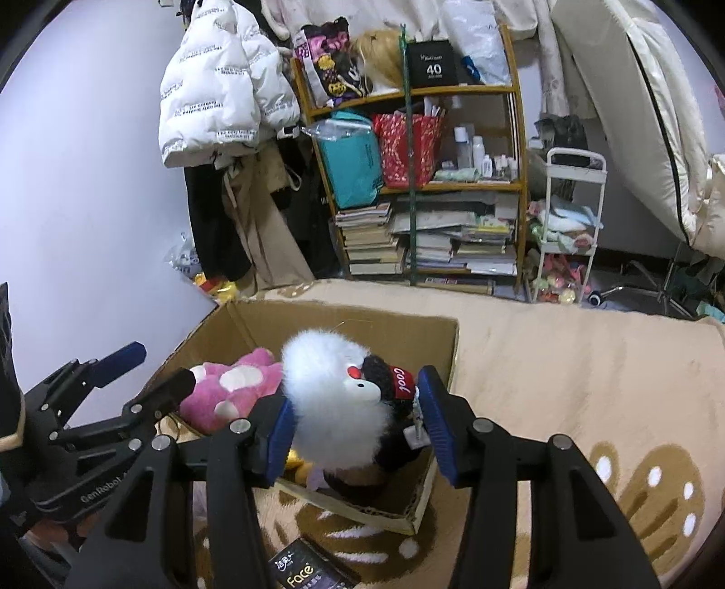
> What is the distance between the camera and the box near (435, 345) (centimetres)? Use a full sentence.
Along the camera's viewing axis, the box near (435, 345) is 22.0 centimeters out.
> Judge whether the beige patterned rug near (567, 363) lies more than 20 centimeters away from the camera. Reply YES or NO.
YES.
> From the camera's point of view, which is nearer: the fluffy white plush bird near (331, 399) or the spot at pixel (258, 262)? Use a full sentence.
Looking at the fluffy white plush bird near (331, 399) and the spot at pixel (258, 262), what sits nearer the lens is the fluffy white plush bird near (331, 399).
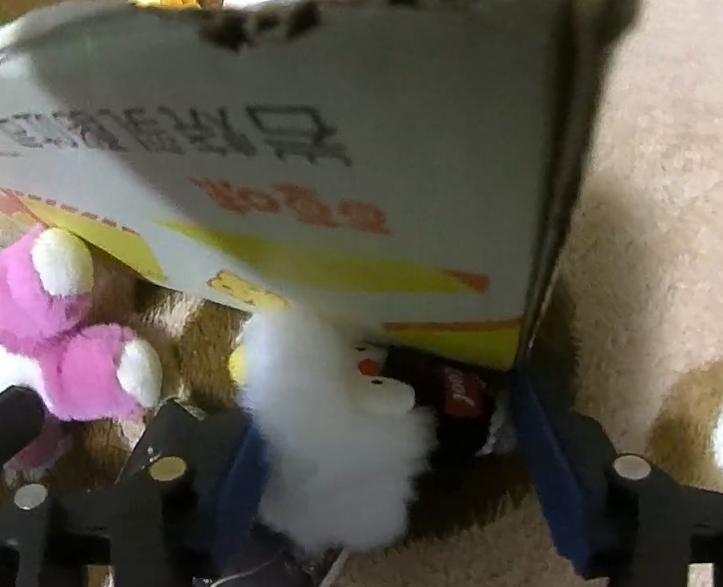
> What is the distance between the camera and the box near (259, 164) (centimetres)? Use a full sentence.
Along the camera's viewing axis, the box near (259, 164) is 4.8 centimeters out.
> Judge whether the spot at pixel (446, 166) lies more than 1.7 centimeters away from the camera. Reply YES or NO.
YES.
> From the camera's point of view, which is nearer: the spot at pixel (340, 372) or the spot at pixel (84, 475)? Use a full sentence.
Looking at the spot at pixel (340, 372) and the spot at pixel (84, 475), what sits nearer the lens is the spot at pixel (340, 372).
